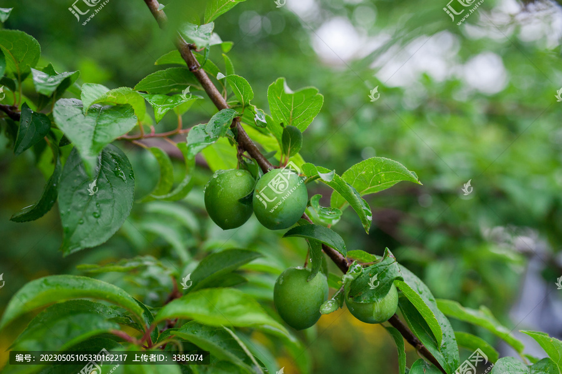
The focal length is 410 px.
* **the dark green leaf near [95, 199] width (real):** 3.4 centimetres
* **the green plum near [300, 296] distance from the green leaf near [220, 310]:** 5.6 centimetres
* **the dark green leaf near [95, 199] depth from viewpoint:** 19.3 centimetres
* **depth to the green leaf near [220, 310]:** 18.2 centimetres
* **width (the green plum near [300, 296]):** 3.0 centimetres
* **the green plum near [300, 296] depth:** 22.4 centimetres
